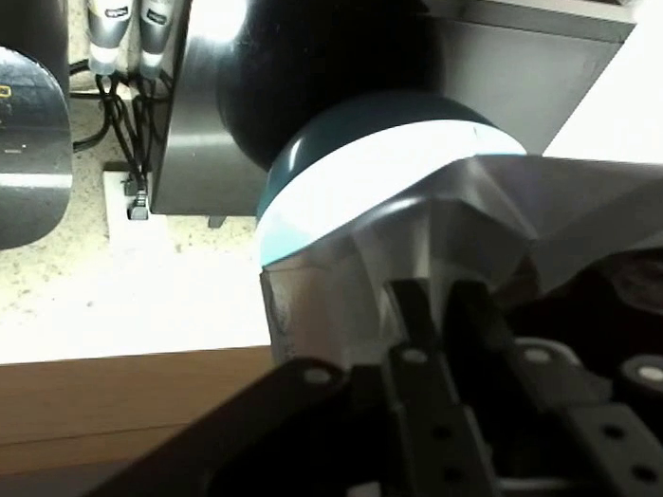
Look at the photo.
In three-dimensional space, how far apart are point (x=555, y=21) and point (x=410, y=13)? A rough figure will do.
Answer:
17 cm
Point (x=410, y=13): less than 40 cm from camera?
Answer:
no
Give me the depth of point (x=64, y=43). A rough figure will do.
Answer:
66 cm
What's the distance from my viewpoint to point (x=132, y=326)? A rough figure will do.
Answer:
84 cm
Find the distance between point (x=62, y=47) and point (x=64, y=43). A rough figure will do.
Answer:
2 cm
